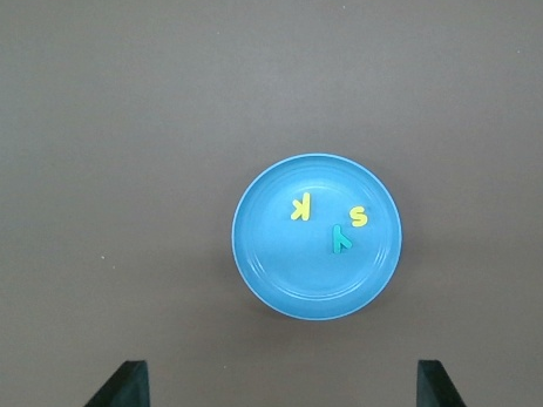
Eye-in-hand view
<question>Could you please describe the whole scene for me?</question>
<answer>A round blue plate sits on a plain grey-brown surface, with a few small yellow and teal letter-shaped pieces on it. Two dark gripper fingers are visible at the bottom edge of the photo.</answer>
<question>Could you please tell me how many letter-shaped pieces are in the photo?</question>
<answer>Three pieces</answer>
<question>Is the blue plate at (297, 264) out past 10in from the camera? Write 1 for yes and 0 for no.</question>
<answer>1</answer>
<question>how far between point (8, 144) and the blue plate at (297, 264)
Use a full sentence.</question>
<answer>The direct distance between point (8, 144) and the blue plate at (297, 264) works out to 15in.</answer>
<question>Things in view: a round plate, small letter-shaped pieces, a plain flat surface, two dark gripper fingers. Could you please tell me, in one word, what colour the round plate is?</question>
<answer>Blue</answer>
